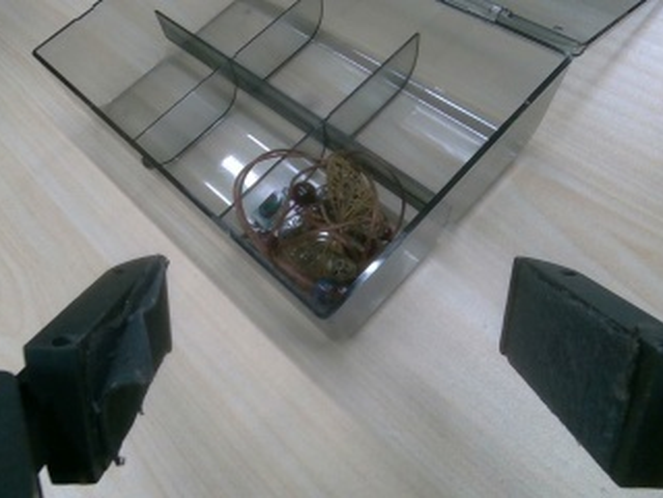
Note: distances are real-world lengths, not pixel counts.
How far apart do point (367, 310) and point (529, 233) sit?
71 mm

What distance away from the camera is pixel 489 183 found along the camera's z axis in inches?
7.45

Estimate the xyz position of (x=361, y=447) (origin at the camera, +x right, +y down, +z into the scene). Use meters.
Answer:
(0.010, 0.068, 0.155)

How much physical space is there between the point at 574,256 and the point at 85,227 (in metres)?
0.21

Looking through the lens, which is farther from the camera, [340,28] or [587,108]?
[340,28]

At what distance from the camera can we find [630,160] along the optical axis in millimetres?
188

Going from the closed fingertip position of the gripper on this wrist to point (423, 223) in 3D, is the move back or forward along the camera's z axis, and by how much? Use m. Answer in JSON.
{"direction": "forward", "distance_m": 0.028}

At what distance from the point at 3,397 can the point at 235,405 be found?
4.52 inches

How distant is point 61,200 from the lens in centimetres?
21.2

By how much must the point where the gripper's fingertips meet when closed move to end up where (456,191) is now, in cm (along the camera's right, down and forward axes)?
(4.1, -2.5, 3.7)

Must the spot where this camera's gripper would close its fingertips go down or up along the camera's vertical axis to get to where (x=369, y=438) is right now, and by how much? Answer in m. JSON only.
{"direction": "down", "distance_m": 0.059}

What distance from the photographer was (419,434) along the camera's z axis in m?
0.15

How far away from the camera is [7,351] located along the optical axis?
7.18 inches

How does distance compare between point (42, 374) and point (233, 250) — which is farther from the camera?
point (233, 250)

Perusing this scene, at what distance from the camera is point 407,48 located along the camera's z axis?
0.20 metres

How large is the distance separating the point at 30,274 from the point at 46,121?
3.66 inches

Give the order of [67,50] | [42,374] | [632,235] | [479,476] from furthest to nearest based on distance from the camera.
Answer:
[67,50] → [632,235] → [479,476] → [42,374]

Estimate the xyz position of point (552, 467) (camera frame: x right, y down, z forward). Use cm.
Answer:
(6.9, 6.9, 14.7)

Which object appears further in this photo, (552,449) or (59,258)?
(59,258)

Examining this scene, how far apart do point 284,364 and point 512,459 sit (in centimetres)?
8.2

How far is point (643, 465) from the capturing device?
0.07 m

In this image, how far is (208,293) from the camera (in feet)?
0.60

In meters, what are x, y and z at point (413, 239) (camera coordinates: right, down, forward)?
(0.026, -0.003, 0.146)

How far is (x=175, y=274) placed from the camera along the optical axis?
18.9cm

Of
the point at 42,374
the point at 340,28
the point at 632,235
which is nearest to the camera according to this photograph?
the point at 42,374

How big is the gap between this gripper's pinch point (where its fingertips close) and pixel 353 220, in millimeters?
54

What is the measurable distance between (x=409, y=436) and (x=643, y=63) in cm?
18.7
